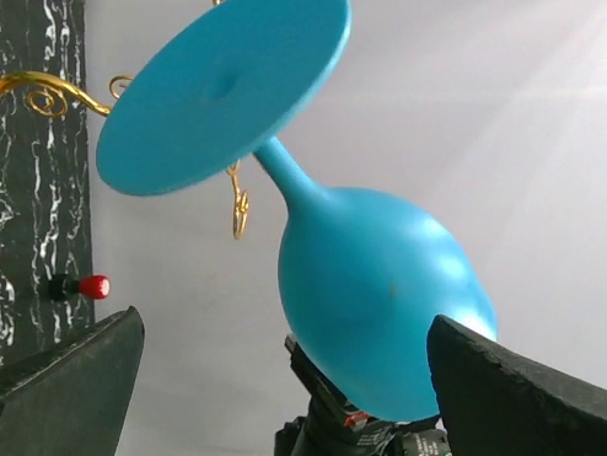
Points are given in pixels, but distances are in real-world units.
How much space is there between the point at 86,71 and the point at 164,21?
164 mm

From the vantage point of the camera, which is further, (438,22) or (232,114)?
(438,22)

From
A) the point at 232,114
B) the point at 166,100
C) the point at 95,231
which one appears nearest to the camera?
the point at 232,114

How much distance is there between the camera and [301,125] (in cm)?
82.9

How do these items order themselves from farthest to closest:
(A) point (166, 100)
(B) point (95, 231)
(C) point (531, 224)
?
(B) point (95, 231) > (C) point (531, 224) > (A) point (166, 100)

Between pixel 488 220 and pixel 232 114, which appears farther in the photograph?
pixel 488 220

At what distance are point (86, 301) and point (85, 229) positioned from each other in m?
0.119

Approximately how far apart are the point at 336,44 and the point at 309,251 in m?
0.076

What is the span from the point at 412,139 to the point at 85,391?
0.760 metres

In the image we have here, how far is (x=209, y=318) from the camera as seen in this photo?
32.81 inches

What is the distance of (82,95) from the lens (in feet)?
1.410

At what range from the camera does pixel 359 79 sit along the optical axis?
825 mm

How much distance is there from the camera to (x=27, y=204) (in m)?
0.629

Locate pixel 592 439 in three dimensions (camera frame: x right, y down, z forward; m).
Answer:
(0.040, 0.029, 0.066)

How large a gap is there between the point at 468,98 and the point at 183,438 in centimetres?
76.6

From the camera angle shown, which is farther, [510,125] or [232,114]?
[510,125]

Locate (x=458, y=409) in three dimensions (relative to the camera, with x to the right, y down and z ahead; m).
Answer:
(0.038, 0.045, 0.117)

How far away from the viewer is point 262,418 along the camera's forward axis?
83.2 cm

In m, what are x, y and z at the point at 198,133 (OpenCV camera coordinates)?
(-0.025, -0.023, 0.116)

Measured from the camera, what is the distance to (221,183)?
0.830m

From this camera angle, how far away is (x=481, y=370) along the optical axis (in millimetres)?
103

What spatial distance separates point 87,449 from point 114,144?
8.0 centimetres

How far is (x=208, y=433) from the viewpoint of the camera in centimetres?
84.1
